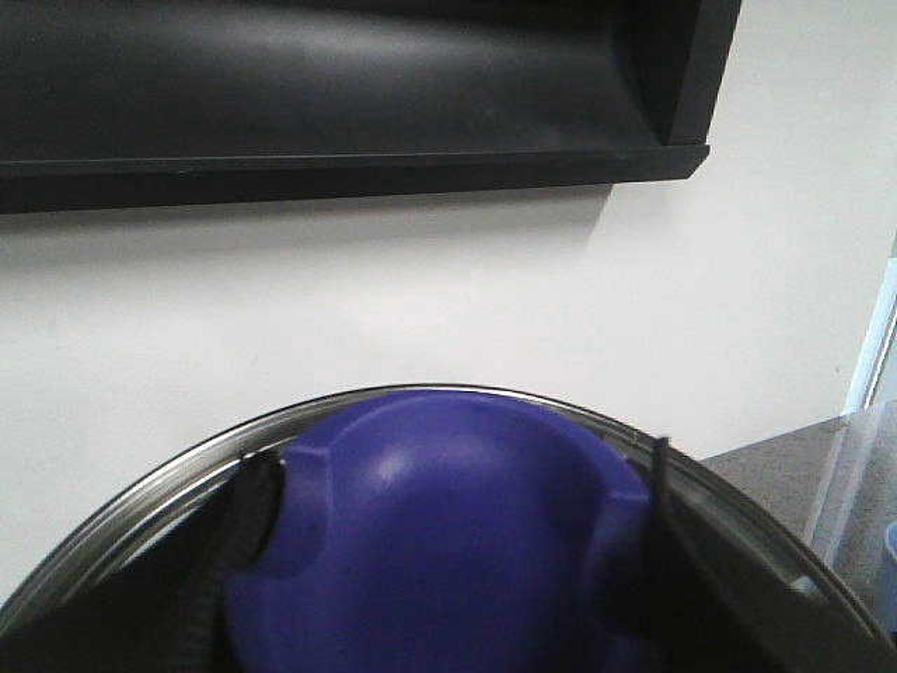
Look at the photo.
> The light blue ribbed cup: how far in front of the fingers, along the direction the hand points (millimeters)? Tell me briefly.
Still 241mm.
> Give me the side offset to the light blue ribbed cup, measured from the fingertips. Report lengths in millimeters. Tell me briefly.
Approximately 275mm right.
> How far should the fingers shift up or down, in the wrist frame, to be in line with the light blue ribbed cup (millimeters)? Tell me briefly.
A correction of 244mm down.
